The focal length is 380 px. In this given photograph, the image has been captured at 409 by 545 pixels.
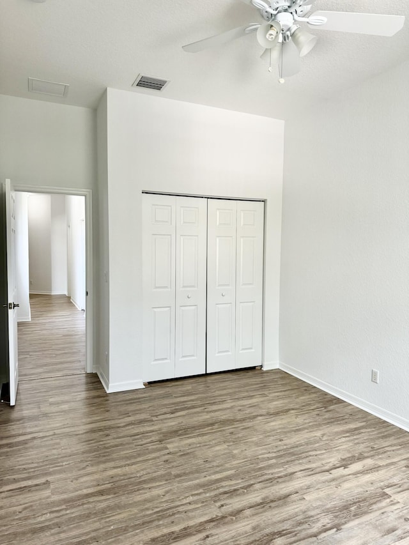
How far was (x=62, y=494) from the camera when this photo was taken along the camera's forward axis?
2.24 m

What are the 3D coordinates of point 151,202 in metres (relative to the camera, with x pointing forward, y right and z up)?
(4.00, -0.56, 0.74)

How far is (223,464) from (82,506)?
3.03ft

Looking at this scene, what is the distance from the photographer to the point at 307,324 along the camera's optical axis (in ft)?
13.8

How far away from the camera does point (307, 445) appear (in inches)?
112

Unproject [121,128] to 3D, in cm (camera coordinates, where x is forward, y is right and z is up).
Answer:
(375, -83, 144)

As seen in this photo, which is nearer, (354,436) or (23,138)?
(354,436)

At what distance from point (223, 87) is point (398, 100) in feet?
5.07

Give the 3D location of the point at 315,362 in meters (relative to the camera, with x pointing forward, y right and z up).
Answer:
(4.07, 1.20, -0.97)

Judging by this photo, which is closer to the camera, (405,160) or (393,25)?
(393,25)

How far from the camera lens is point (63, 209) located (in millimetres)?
11477

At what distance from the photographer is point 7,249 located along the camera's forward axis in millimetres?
3531

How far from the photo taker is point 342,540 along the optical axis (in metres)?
1.90

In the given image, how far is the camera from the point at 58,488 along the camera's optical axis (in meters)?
2.29

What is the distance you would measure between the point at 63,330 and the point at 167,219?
3778mm

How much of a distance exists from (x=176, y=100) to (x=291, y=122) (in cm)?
140

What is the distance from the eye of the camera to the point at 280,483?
2.36m

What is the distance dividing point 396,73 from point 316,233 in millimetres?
1593

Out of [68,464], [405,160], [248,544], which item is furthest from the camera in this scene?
[405,160]

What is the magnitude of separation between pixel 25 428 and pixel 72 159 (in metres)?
2.75

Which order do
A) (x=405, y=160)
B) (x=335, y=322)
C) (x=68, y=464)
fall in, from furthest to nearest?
(x=335, y=322)
(x=405, y=160)
(x=68, y=464)

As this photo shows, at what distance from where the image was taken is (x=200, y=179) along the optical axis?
163 inches

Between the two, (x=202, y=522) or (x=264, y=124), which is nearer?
(x=202, y=522)
